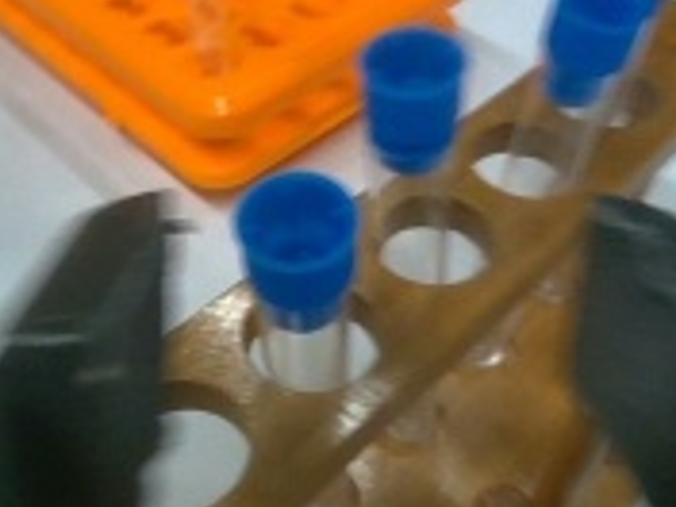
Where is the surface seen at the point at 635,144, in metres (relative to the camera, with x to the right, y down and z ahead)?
(0.060, -0.023, 0.173)

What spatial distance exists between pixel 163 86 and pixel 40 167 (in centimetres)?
6.9

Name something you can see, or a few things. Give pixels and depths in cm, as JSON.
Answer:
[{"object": "wooden rack", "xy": [474, 332], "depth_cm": 14.5}]

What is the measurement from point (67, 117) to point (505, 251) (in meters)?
0.209

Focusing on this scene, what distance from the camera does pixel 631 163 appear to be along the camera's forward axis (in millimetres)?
169

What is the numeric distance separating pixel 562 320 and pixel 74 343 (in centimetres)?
18.3

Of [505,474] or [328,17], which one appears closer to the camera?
[505,474]

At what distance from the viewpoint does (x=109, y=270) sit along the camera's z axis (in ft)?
0.258

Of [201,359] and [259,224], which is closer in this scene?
[259,224]

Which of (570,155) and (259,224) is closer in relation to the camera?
(259,224)

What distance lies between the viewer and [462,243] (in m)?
0.164

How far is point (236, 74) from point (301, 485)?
15.3 cm

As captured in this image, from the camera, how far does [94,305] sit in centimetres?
7.2

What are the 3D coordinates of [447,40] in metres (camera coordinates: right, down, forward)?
(0.016, -0.032, 0.125)

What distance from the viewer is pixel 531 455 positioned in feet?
0.670

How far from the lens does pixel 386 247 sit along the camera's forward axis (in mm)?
152

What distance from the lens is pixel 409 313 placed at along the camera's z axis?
0.143 m

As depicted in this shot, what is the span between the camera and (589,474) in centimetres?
16.2
